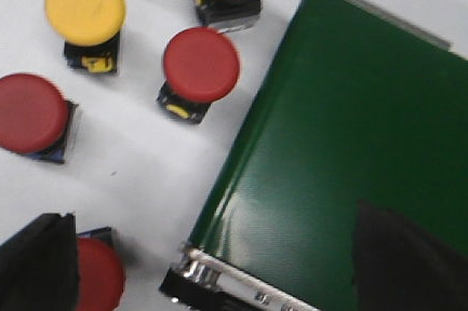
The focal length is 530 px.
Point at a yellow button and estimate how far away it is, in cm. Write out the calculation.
Position in the image: (85, 3)
Edge pixels: (45, 8), (124, 8)
Apparent span = 124 - 45 = 79 px
Actual span ≈ 3.7 cm
Distance from the camera = focal length * actual span / apparent span = 530 * 3.7 / 79 = 24.8 cm
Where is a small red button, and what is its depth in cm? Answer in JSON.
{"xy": [102, 273], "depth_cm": 23.7}
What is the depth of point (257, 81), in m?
0.336
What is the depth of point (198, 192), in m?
0.321
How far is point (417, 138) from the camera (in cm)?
27.0
